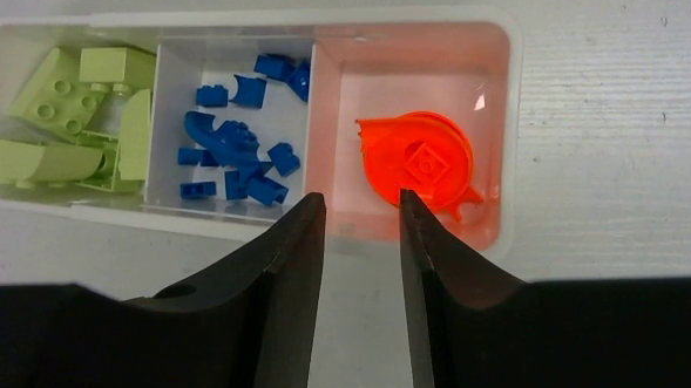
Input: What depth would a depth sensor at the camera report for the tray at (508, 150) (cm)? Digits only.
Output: 16.8
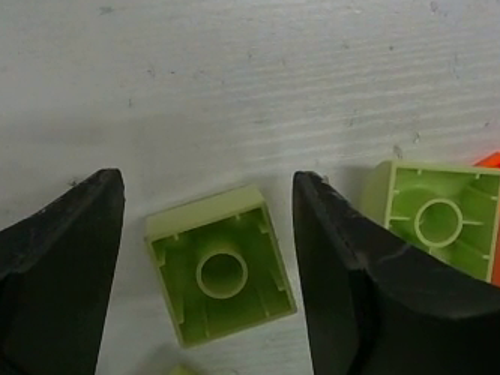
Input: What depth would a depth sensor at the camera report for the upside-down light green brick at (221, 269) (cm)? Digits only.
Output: 15.7
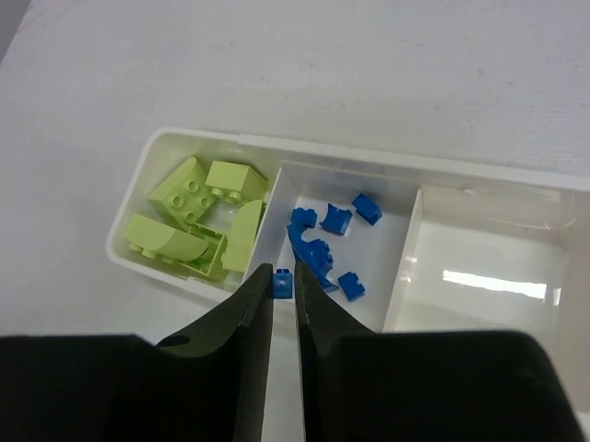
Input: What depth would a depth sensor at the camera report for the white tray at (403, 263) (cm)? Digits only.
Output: 19.8
